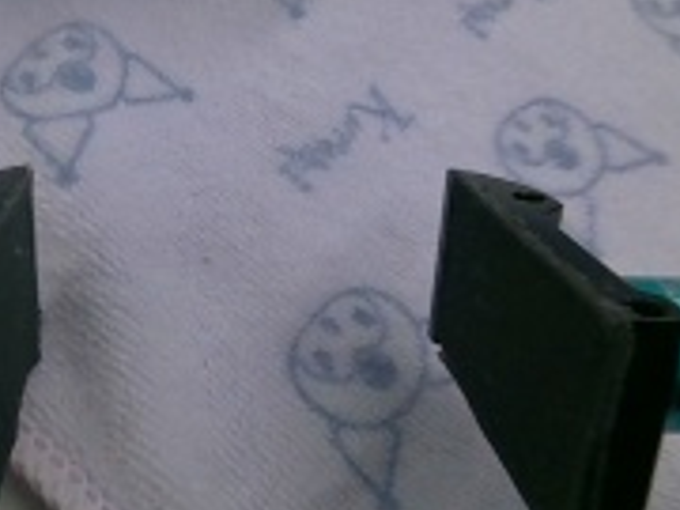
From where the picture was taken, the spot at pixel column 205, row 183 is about 10.7 cm away.
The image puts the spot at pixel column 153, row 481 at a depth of 10.0 cm.
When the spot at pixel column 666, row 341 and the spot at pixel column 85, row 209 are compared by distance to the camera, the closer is the spot at pixel column 666, row 341.
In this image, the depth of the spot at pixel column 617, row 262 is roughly 12.8 cm.
